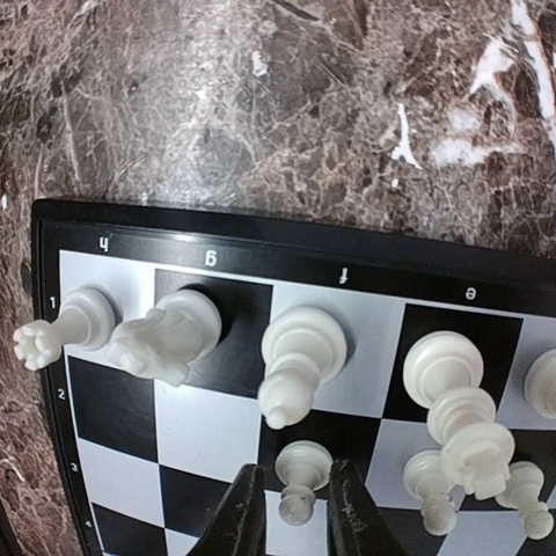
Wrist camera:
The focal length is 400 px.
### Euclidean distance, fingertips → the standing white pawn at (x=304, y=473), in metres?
~0.003 metres

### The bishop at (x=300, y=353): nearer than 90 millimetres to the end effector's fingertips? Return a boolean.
true

